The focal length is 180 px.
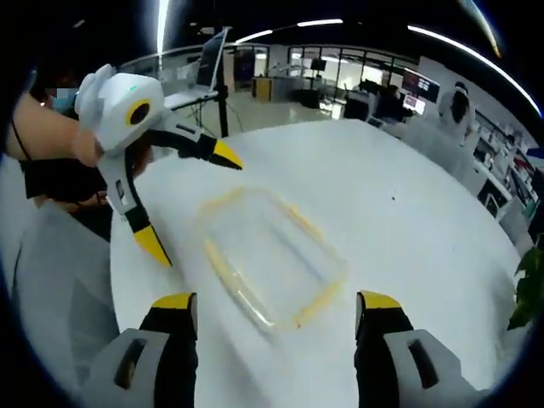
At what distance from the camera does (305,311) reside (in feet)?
0.646

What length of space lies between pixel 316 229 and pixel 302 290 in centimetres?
11.1

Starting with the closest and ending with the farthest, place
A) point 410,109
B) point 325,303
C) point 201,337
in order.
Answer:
point 201,337
point 325,303
point 410,109

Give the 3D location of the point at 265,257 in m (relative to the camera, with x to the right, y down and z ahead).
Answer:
(-0.013, 0.069, 0.252)

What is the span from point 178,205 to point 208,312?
0.714ft

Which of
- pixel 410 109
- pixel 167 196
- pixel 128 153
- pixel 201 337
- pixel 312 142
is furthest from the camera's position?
pixel 410 109

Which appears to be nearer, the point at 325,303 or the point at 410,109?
the point at 325,303

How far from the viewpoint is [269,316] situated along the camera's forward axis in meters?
0.191

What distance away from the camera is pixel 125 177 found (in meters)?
0.129

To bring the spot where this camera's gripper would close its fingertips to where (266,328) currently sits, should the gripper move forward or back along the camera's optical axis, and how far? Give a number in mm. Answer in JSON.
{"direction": "forward", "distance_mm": 52}

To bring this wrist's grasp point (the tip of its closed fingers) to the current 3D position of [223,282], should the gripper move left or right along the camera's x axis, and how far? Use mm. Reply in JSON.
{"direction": "left", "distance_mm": 81}

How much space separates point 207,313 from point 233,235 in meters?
0.127

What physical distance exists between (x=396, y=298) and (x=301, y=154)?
0.422m

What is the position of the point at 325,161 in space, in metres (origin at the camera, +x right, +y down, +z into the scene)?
(0.141, -0.133, 0.470)

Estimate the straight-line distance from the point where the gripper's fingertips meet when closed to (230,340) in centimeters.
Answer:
12.3

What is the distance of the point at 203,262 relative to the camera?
239 mm

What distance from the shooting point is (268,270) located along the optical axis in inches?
9.35

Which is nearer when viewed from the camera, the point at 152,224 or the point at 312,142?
the point at 152,224

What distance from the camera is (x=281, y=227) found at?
11.61 inches

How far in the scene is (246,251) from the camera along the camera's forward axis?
10.15 inches

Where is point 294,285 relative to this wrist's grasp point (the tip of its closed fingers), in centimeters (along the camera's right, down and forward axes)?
(1.5, 4.6, 9.6)

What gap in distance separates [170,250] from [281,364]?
228 millimetres

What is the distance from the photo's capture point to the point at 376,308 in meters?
0.079

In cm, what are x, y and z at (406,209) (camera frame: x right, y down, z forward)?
(31.3, 0.0, 34.5)

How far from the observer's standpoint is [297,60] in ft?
12.529

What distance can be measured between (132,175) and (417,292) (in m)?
0.421

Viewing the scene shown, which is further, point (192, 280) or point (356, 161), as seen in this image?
point (356, 161)
